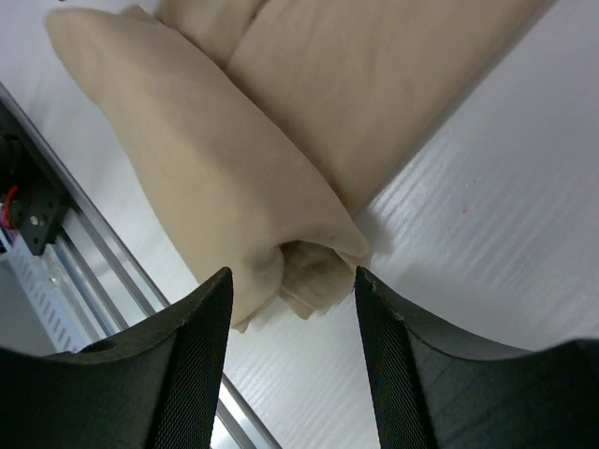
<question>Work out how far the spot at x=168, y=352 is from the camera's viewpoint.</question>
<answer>77 millimetres.</answer>
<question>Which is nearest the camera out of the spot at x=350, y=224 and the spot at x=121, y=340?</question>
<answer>The spot at x=121, y=340.</answer>
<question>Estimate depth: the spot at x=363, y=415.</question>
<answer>178 millimetres.</answer>
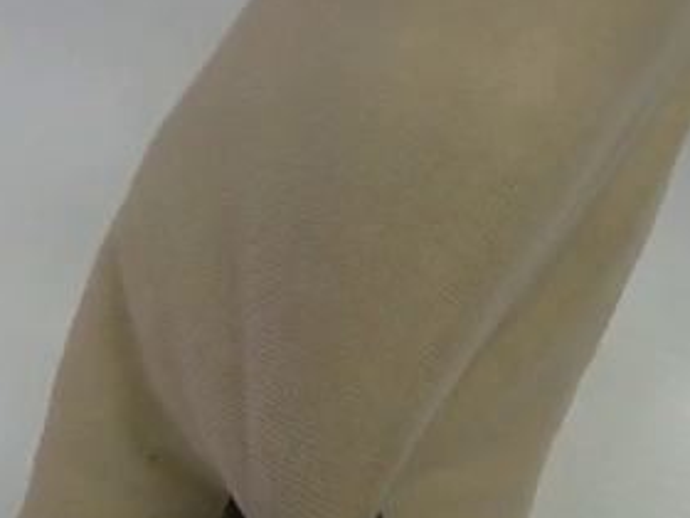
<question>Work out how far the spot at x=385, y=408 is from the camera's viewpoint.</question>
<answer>110 millimetres.</answer>
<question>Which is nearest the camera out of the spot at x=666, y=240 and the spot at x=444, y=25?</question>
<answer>The spot at x=444, y=25.</answer>
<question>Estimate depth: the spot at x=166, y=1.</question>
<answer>411 millimetres.</answer>
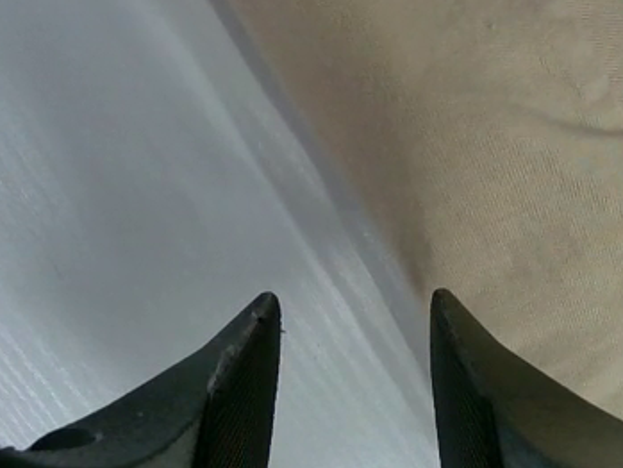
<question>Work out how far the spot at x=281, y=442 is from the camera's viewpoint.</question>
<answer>183 millimetres.</answer>
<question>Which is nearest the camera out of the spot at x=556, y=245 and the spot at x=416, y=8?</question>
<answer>The spot at x=416, y=8.</answer>
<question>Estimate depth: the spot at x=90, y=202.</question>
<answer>152 millimetres.</answer>
